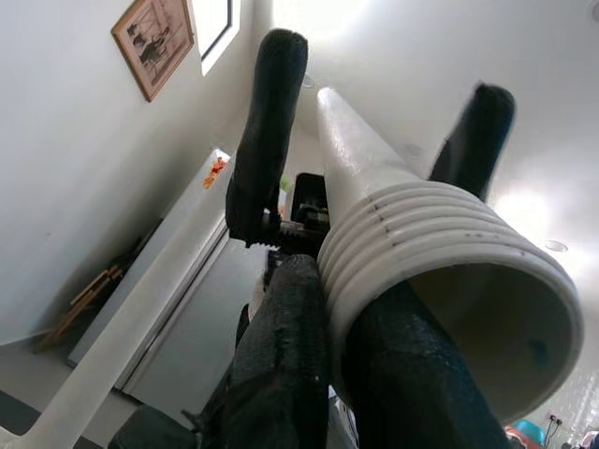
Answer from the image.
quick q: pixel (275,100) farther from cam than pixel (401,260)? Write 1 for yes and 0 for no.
1
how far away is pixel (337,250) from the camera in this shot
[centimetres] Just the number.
7.7
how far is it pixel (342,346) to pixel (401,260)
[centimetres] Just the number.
1.8
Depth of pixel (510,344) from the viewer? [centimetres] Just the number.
8.1
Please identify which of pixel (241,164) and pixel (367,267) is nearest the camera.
pixel (367,267)
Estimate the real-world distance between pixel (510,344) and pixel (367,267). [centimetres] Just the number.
4.0
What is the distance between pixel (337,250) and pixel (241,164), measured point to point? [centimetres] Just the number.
6.8
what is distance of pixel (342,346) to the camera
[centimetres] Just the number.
6.7
